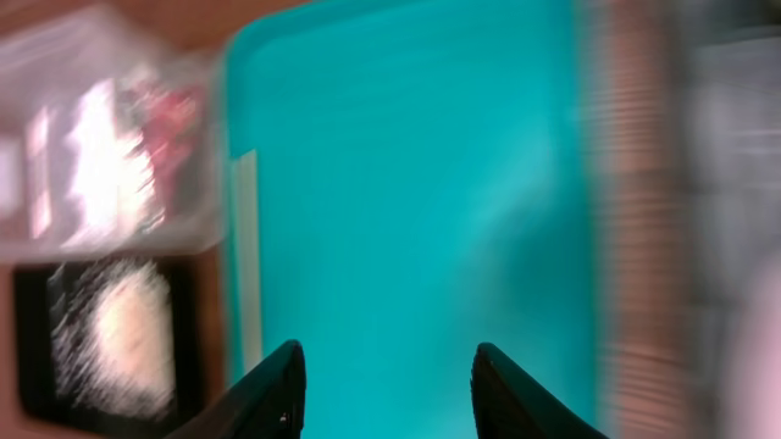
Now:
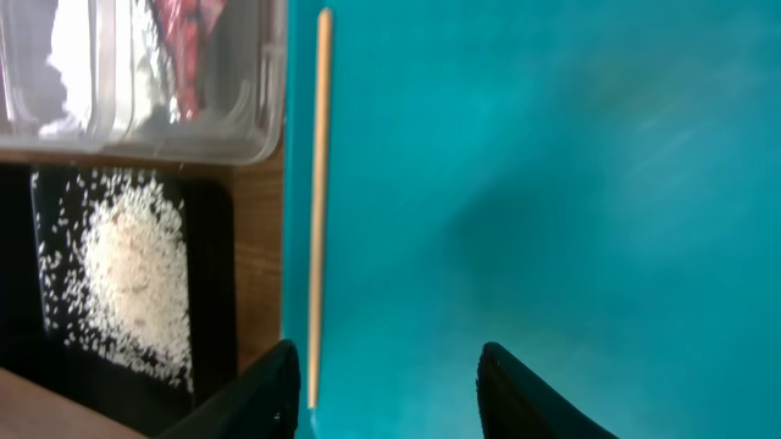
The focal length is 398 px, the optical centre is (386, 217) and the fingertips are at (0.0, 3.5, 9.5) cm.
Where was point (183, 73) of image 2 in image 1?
[165, 195]
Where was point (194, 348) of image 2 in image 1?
[175, 379]
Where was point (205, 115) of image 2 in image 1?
[178, 218]
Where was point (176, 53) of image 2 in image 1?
[160, 184]
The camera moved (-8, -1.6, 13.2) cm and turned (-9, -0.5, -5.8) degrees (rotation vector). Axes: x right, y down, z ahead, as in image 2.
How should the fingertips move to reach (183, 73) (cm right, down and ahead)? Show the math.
Match in image 1: (165, 195)
Lens distortion: small
With the camera's turn undone = (165, 195) rotated by (9, 0.5, 5.8) degrees = (171, 109)
Shift in y = 109 - 73 = 36 px
Pixels from centre = 109 - 217 = -108 px
Depth = (focal length * move down - pixels from centre * move ahead) / shift = (398 * (-1.6) - (-108) * 13.2) / 36 = (-636.8 - (-1425.6)) / 36 = 788.8 / 36 = 21.9 cm
Right of the camera ~ -11.3 cm
Down from the camera ~ -8.1 cm
From the fingertips = (right, down, depth) - fingertips = (-11.3, -8.1, 21.9) - (0.0, 3.5, 9.5) = (-11.3, -11.6, 12.4) cm
Between the fingers? no
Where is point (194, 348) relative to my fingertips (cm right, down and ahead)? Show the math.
Match in image 1: (175, 379)
Lens distortion: small
With the camera's turn undone = (175, 379) rotated by (9, 0.5, 5.8) degrees = (177, 289)
Shift in y = 289 - 348 = -59 px
Pixels from centre = 289 - 217 = 72 px
Depth = (focal length * move down - pixels from centre * move ahead) / shift = (398 * (-1.6) - 72 * 13.2) / (-59) = (-636.8 - 950.4) / (-59) = -1587.2 / (-59) = 26.9 cm
Right of the camera = (x - centre x) * depth / focal length = (194 - 386) * 26.9 / 398 = -13.0 cm
Down from the camera = (y - centre y) * depth / focal length = (348 - 217) * 26.9 / 398 = 8.9 cm
From the fingertips = (right, down, depth) - fingertips = (-13.0, 8.9, 26.9) - (0.0, 3.5, 9.5) = (-13.0, 5.4, 17.4) cm
Between the fingers? no
